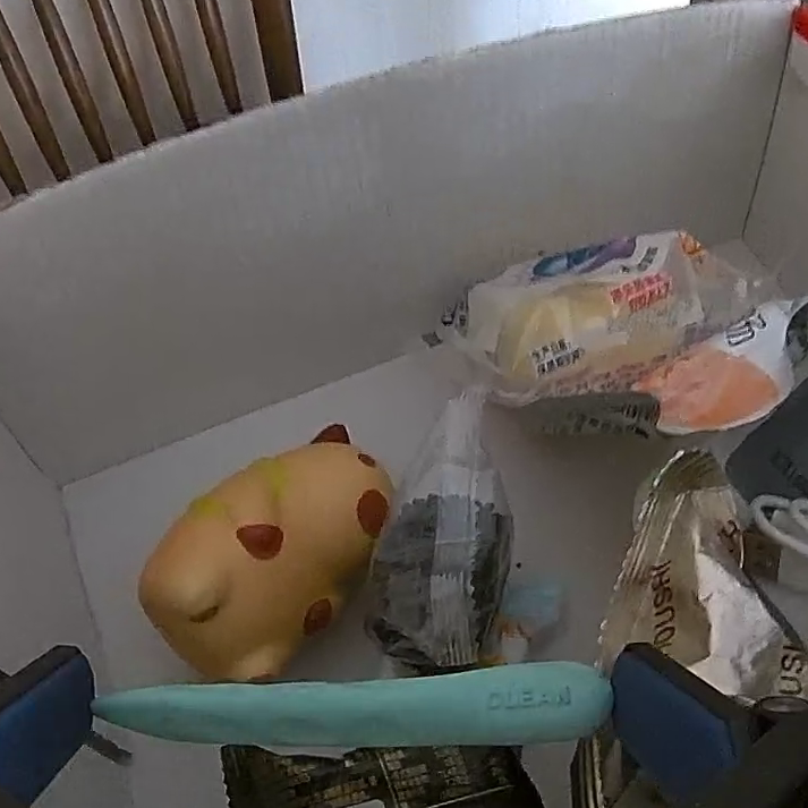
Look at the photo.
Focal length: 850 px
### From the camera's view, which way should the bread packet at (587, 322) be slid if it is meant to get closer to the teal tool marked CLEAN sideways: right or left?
left

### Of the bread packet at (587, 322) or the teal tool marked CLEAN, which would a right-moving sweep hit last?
the bread packet

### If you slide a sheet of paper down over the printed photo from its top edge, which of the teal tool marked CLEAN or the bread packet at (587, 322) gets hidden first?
the bread packet

